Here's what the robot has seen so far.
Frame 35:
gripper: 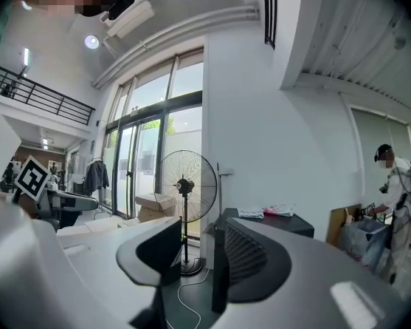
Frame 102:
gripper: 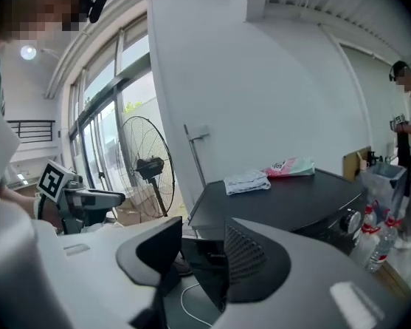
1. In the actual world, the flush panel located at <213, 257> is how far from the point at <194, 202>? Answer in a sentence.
From the flush panel located at <213, 257> to the point at <194, 202> it is 0.82 metres.
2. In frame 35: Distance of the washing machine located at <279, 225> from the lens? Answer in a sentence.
The range from the camera to the washing machine located at <279, 225> is 0.56 metres.
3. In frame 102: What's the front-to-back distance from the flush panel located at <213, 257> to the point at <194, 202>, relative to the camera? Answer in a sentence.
The additional distance from the camera to the point at <194, 202>, beyond the flush panel located at <213, 257>, is 0.80 metres.
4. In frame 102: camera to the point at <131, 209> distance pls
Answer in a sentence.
The camera is separated from the point at <131, 209> by 1.02 metres.
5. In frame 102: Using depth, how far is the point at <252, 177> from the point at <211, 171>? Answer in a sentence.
The segment joining the point at <252, 177> and the point at <211, 171> has a length of 0.50 metres.
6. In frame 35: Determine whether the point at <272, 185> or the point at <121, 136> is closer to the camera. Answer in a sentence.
When the point at <272, 185> and the point at <121, 136> are compared by distance to the camera, the closer is the point at <272, 185>.
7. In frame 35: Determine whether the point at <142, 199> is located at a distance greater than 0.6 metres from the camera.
yes
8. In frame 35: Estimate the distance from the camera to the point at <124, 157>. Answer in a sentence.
From the lens, the point at <124, 157> is about 2.40 metres away.
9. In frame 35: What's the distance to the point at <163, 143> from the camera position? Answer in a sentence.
The range from the camera to the point at <163, 143> is 2.05 metres.
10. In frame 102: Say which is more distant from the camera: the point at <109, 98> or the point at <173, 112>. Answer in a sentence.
Between the point at <109, 98> and the point at <173, 112>, the one lying at greater depth is the point at <109, 98>.
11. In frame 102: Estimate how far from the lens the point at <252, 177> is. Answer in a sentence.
The camera depth at the point at <252, 177> is 0.51 metres.
